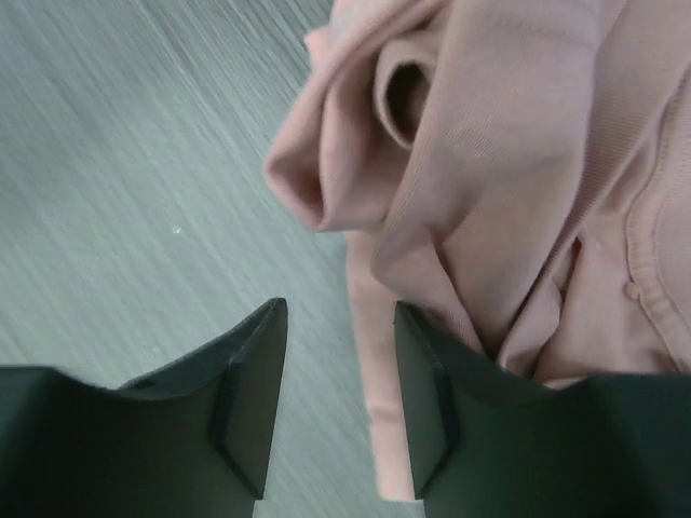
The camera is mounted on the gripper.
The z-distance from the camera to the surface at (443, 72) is 8.0 cm.
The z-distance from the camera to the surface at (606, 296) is 14.4 cm.
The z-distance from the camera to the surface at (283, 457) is 22.7 cm.
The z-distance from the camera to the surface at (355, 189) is 9.9 cm.
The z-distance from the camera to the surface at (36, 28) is 20.7 cm.
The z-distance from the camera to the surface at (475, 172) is 9.0 cm.
